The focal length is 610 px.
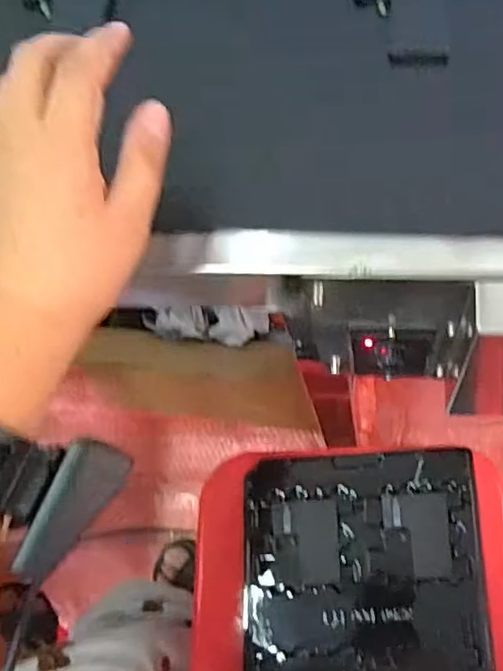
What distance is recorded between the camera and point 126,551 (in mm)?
1079

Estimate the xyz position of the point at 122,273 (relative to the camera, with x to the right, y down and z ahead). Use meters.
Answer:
(-0.060, -0.026, 0.323)

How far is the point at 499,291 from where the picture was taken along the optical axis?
0.332 metres

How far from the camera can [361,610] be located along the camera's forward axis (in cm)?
51.4

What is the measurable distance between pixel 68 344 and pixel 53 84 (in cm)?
11.6

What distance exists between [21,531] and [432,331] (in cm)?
27.1

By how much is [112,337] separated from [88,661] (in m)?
0.605

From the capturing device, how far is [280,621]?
519 millimetres

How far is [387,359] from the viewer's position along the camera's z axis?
0.438 m

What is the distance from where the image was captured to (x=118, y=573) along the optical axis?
1065mm

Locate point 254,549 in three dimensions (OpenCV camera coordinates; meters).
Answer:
(0.004, 0.200, 0.549)

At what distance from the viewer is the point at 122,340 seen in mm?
1073

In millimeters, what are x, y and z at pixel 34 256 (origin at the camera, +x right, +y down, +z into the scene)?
(-95, -31, 307)

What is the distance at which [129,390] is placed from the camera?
3.635ft

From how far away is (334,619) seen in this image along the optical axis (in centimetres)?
51.5

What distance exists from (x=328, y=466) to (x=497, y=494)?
16.7cm

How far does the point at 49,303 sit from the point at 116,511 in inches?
33.20

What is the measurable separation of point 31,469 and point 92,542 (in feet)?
2.700
